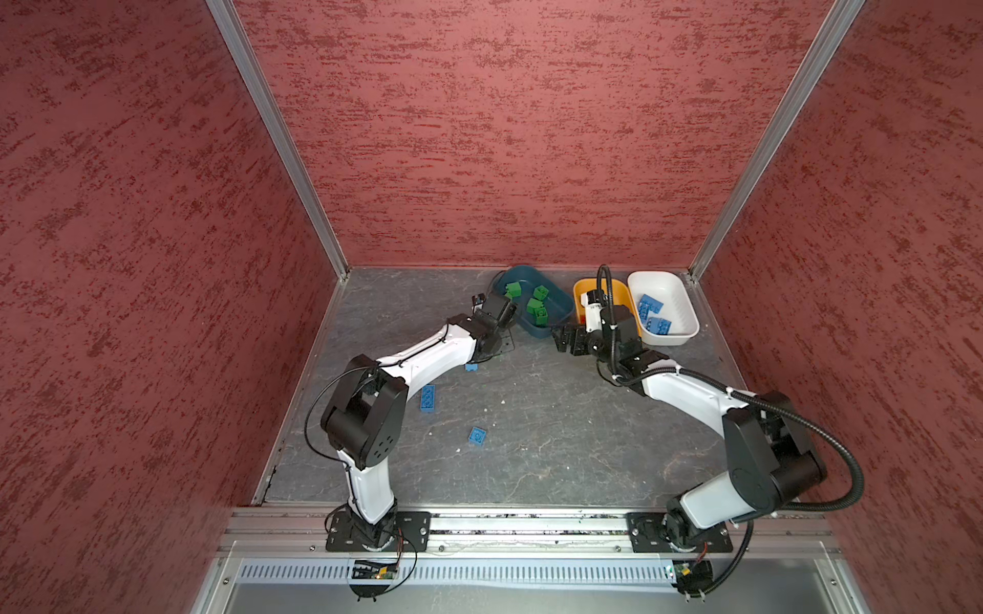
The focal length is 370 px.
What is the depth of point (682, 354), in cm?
104.3
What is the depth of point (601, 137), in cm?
91.5
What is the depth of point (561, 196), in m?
1.047
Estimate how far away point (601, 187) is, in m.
1.021
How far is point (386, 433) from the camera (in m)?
0.495
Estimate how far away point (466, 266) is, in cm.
128.2
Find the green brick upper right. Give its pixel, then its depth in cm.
(534, 306), 110.6 cm
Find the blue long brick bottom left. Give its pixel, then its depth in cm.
(477, 435), 87.5 cm
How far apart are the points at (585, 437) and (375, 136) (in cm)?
90.0
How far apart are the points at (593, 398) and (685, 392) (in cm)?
40.3
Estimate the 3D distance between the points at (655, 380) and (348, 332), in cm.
84.7
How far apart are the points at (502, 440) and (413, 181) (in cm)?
71.8
